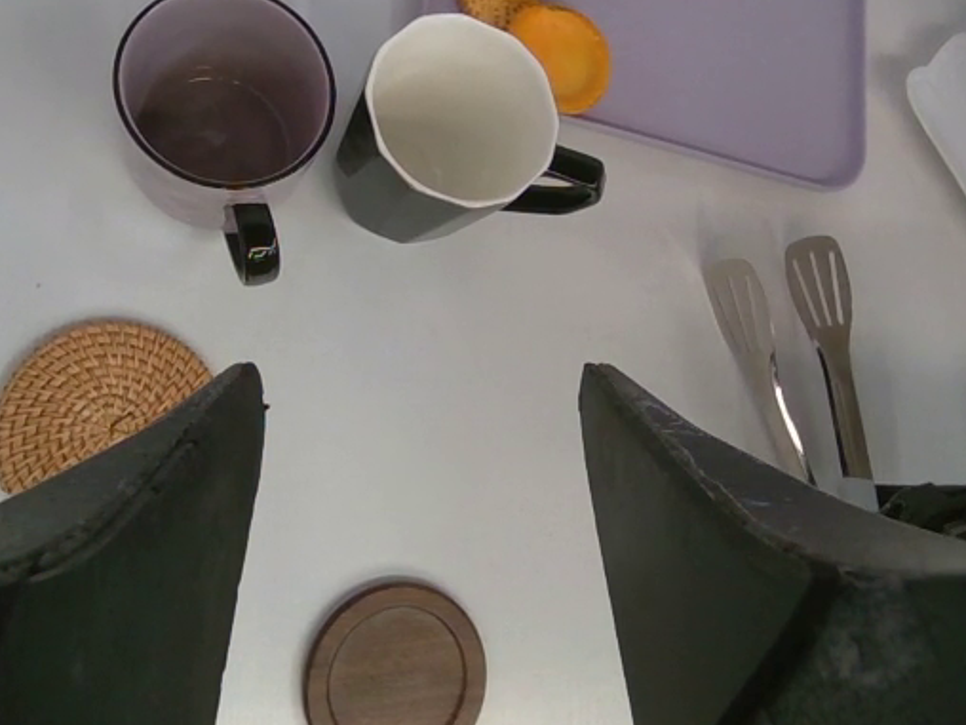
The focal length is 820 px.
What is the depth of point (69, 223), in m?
0.385
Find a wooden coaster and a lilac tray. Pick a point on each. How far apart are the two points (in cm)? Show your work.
Wooden coaster: at (394, 684), depth ≈ 39.0 cm
Lilac tray: at (725, 12), depth ≈ 52.9 cm
Gap in the image plane ≈ 42.3 cm
Depth gap = 52.9 − 39.0 = 13.9 cm
Total distance = √(gap in the image plane² + depth gap²) = √(42.3² + 13.9²) = 44.5 cm
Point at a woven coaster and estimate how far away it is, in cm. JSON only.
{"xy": [109, 373], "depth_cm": 37.5}
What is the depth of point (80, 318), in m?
0.379
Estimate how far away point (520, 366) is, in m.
0.443
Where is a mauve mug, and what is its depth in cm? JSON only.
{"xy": [221, 65], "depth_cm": 39.7}
